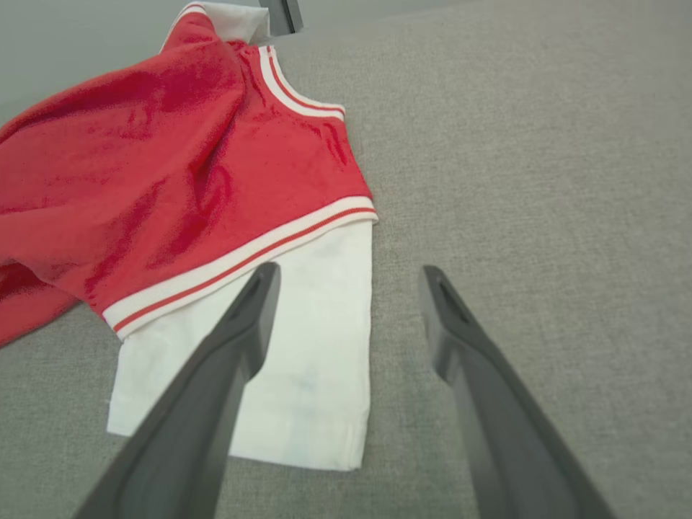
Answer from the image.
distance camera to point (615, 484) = 5.2 inches
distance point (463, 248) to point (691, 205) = 5.0 inches
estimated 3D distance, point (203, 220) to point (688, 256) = 10.3 inches
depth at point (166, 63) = 9.6 inches
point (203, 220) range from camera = 8.3 inches
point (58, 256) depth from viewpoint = 7.1 inches
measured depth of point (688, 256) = 6.6 inches
